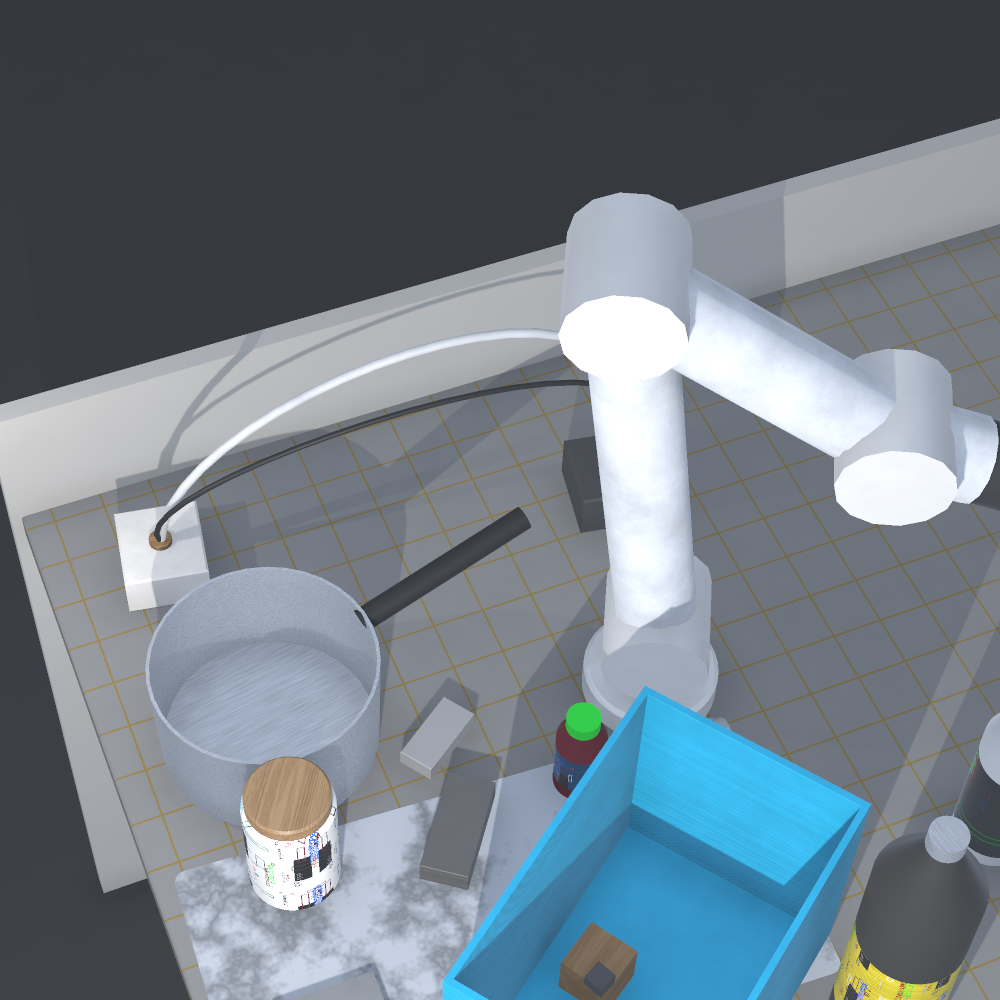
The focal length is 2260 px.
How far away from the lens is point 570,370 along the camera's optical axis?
2.279 m

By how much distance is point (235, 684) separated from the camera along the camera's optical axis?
80.29 inches

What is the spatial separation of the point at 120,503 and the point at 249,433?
26.3 centimetres

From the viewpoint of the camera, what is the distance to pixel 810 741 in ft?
6.639

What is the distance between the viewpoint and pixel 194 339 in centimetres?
330.3

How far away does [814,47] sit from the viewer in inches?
146.43

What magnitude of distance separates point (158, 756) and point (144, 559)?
18.9 cm

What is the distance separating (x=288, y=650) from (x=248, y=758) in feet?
0.387

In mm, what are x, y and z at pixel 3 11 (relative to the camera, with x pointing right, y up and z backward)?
(-819, 806, -3722)

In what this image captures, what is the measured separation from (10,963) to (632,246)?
4.899ft

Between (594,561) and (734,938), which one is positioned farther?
(594,561)

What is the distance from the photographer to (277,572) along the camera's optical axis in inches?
78.10

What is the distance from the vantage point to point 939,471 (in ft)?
5.524

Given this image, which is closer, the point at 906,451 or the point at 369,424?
the point at 906,451

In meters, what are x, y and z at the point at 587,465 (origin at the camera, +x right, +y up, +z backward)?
(0.083, 0.033, -2.142)

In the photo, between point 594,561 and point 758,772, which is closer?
point 758,772

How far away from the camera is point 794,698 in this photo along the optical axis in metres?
2.050
